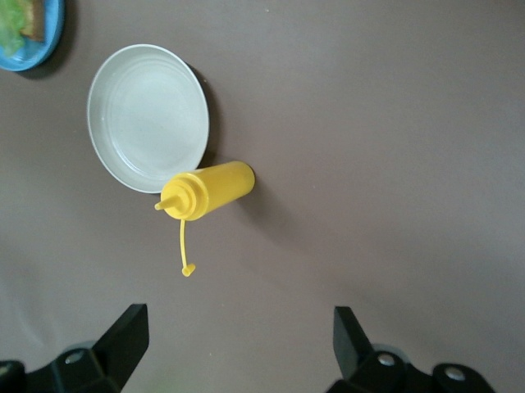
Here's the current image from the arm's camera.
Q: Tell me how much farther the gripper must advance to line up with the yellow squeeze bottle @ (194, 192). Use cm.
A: 12.6 centimeters
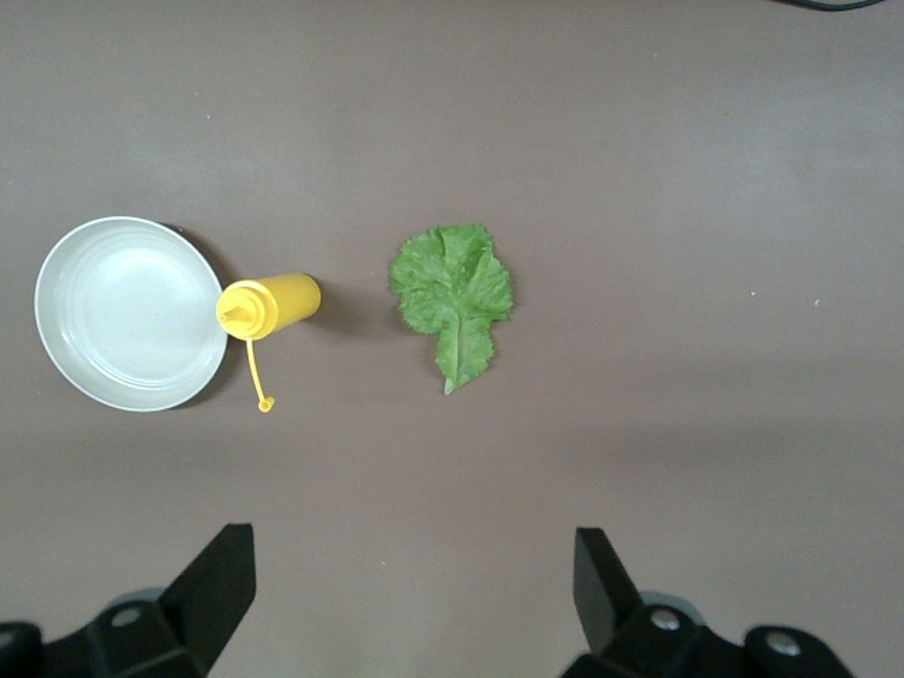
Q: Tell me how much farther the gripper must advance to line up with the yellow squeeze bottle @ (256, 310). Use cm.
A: 26.1 centimeters
